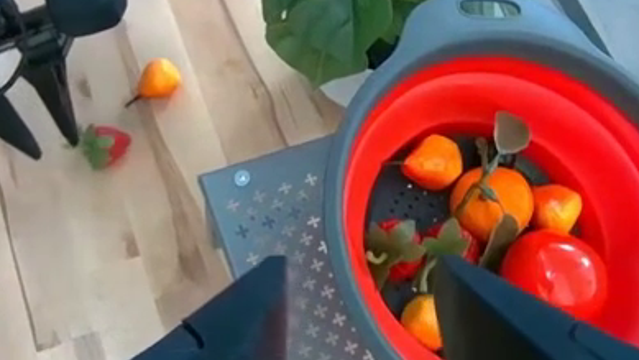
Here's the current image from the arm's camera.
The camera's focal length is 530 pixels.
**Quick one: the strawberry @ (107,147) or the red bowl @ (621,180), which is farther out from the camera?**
I think the strawberry.

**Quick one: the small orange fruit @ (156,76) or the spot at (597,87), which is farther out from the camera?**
I think the small orange fruit @ (156,76).

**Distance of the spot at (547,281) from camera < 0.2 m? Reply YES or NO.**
NO

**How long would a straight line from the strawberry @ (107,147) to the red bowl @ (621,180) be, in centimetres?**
About 36.3 cm apart.

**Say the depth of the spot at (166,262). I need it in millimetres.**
Its depth is about 417 mm.

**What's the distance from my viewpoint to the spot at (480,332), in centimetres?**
Estimated at 8.3 cm.

